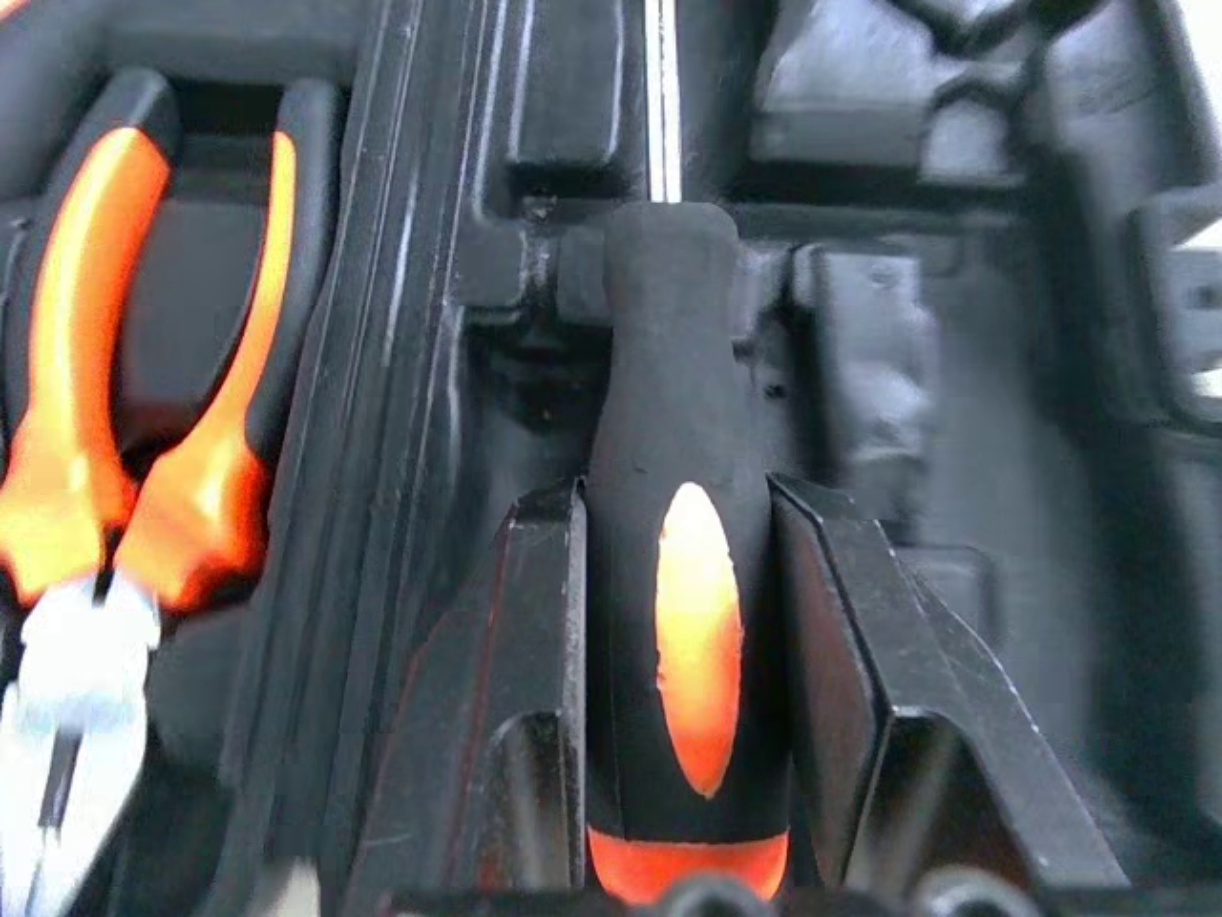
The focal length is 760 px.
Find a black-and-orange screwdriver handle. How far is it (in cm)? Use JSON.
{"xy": [684, 726], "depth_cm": 7.4}
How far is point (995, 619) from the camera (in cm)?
11.4
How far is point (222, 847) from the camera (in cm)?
9.6
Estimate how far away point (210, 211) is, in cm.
12.9
